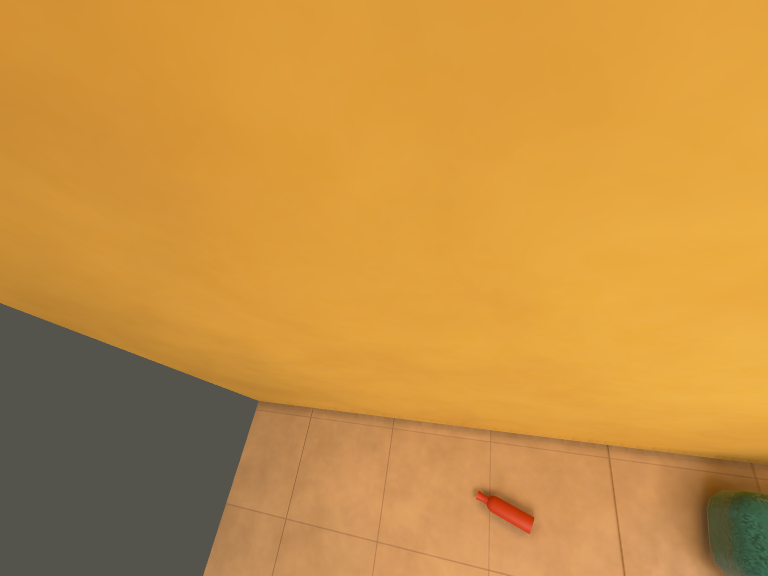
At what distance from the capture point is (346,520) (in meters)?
1.531

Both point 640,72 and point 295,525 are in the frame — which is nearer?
point 640,72

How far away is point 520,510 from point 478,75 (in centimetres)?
156.6

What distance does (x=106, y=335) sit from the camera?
1096mm

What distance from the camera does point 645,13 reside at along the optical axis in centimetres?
18.7

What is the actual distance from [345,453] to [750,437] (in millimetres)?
1445

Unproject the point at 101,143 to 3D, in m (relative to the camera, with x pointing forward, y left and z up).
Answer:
(0.341, 0.278, 0.142)

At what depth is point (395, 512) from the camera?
149.2 centimetres

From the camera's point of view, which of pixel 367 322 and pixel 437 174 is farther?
pixel 367 322

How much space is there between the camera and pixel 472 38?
21.0cm

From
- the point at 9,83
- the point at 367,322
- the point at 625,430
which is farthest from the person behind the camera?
the point at 625,430

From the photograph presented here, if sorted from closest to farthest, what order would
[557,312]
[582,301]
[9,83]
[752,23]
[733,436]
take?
1. [752,23]
2. [9,83]
3. [582,301]
4. [557,312]
5. [733,436]

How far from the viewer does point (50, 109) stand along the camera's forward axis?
0.313 metres

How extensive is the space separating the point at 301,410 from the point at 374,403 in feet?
2.037

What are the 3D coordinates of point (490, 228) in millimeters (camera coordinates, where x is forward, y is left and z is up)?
(360, -111, 62)

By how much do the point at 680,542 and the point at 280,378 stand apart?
1.514m

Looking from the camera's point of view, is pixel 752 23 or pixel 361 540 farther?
pixel 361 540

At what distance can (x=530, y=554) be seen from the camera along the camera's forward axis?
129.8cm

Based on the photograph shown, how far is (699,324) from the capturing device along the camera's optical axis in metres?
0.461

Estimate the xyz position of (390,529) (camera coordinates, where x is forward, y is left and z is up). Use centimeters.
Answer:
(146.6, -2.8, -102.4)

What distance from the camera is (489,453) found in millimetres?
1499

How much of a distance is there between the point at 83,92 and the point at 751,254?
62.2 cm

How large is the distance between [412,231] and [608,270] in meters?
0.226
